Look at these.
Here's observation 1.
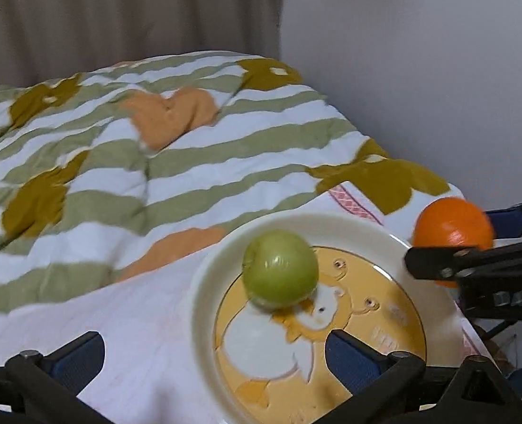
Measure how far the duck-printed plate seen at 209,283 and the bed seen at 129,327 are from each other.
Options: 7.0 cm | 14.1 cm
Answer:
7.0 cm
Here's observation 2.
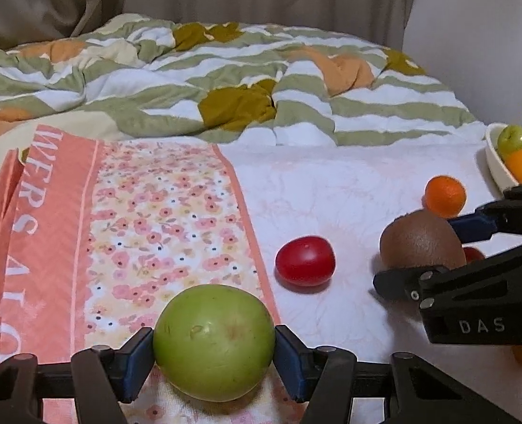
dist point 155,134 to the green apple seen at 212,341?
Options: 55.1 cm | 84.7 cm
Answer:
55.1 cm
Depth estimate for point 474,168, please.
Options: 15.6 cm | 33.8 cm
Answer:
33.8 cm
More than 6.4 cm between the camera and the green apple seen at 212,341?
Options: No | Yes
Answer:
Yes
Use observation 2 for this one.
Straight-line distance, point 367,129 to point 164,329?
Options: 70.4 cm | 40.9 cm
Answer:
70.4 cm
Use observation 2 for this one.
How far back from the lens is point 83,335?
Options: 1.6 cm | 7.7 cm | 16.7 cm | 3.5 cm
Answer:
16.7 cm
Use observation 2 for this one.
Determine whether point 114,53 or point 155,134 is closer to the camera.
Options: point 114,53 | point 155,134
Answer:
point 155,134
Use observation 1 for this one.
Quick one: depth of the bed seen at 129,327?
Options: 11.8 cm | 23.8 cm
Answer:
23.8 cm
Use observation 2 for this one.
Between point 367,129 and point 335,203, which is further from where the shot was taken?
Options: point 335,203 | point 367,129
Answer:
point 367,129
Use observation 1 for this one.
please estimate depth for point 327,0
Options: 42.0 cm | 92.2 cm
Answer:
92.2 cm
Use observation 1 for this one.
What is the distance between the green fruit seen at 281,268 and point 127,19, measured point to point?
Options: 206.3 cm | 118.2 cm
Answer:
118.2 cm
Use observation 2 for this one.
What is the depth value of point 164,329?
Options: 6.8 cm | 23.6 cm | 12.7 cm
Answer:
12.7 cm
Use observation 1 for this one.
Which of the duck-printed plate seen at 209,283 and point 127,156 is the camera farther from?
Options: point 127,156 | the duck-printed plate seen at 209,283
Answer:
point 127,156
